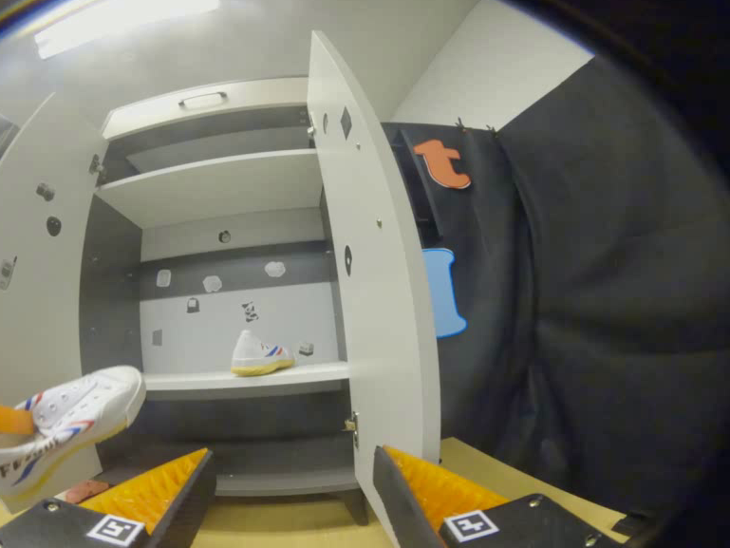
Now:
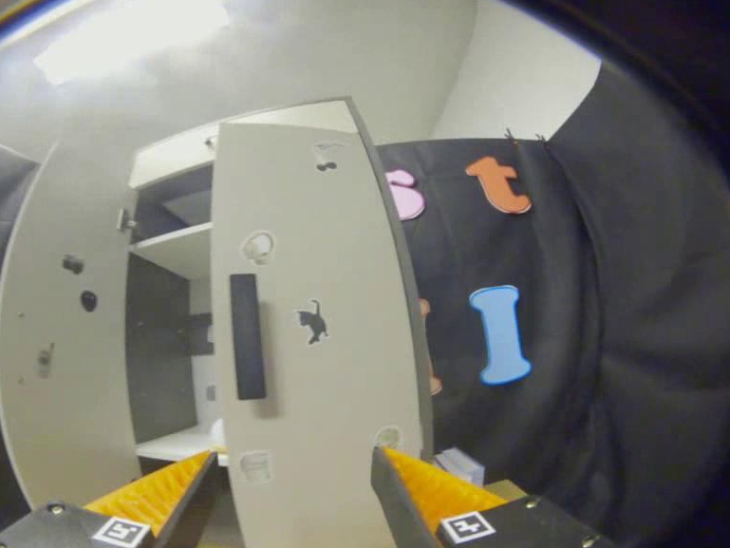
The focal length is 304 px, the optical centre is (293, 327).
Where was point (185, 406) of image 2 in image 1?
[131, 348]
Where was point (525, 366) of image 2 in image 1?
[461, 323]
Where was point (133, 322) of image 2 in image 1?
[89, 256]
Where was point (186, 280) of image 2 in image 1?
[140, 229]
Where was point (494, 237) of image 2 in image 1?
[434, 208]
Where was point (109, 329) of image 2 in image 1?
[69, 255]
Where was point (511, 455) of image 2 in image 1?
[454, 409]
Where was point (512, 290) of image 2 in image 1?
[447, 252]
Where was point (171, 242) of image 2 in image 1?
[131, 186]
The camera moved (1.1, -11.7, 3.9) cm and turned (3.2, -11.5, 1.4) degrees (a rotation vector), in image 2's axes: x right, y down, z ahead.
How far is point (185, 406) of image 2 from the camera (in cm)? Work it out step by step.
Same point in image 1: (131, 348)
Lens distortion: too large to triangulate
Estimated depth: about 73.5 cm
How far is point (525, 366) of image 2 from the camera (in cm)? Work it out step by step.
Same point in image 1: (461, 323)
Lens distortion: too large to triangulate
Estimated depth: about 72.9 cm
